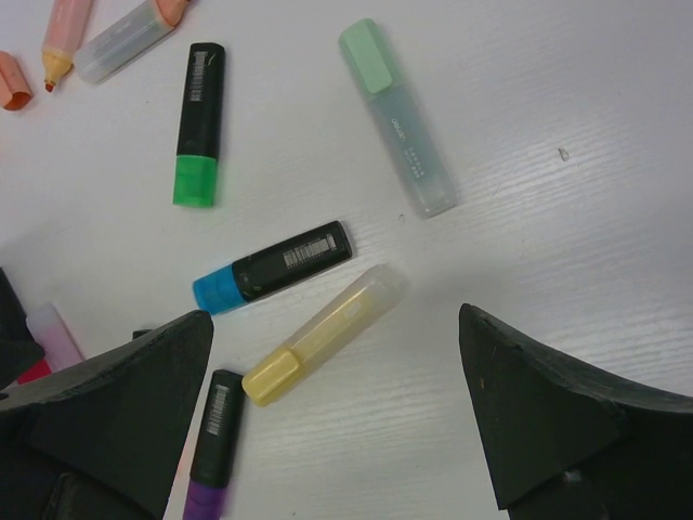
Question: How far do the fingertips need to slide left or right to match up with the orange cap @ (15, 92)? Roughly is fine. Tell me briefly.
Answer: Looks like 24 centimeters to the left.

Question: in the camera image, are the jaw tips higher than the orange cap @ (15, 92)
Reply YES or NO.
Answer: NO.

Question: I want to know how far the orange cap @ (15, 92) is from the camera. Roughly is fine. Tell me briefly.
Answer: Roughly 31 centimeters.

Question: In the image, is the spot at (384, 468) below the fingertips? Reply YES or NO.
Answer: YES.

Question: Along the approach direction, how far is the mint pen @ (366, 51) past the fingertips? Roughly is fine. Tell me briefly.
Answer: Approx. 16 centimeters.

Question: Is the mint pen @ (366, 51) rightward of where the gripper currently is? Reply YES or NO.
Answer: YES

